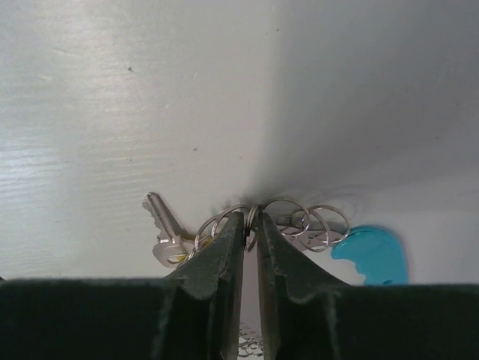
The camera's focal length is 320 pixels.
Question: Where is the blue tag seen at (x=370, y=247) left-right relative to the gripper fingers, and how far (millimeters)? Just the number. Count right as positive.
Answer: +66

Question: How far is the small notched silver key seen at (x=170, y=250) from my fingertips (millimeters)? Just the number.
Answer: 50

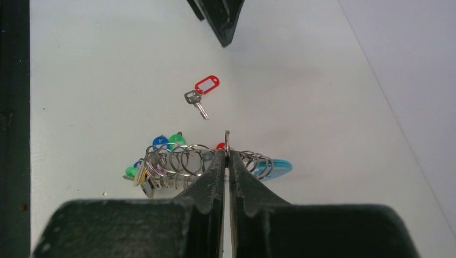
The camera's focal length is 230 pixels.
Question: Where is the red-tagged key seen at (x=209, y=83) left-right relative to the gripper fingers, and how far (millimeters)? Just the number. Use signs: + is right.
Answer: -30

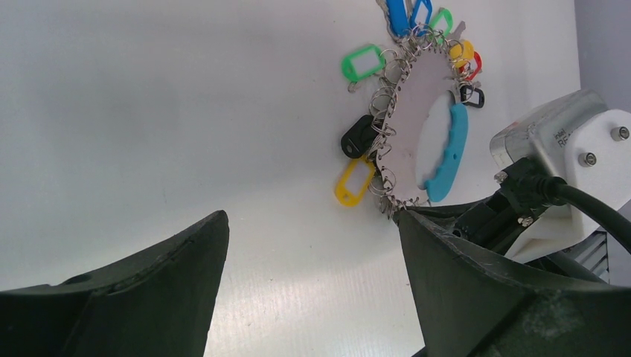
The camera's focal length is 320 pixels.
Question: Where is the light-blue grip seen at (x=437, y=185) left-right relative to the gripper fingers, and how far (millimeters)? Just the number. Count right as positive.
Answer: +121

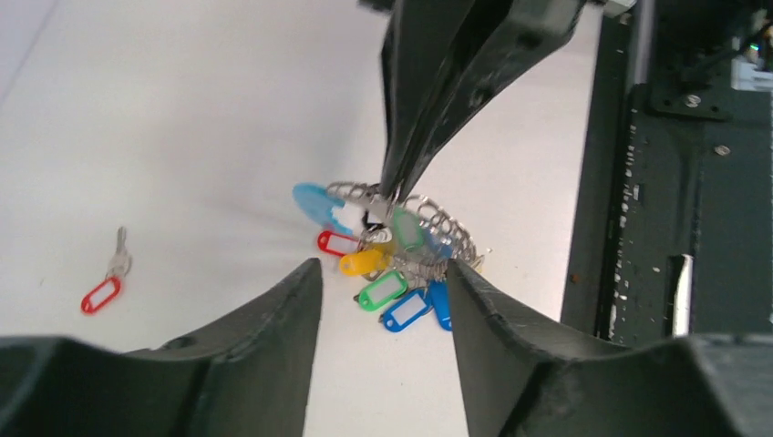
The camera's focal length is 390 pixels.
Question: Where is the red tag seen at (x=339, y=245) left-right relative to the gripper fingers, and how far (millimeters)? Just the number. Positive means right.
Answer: -46

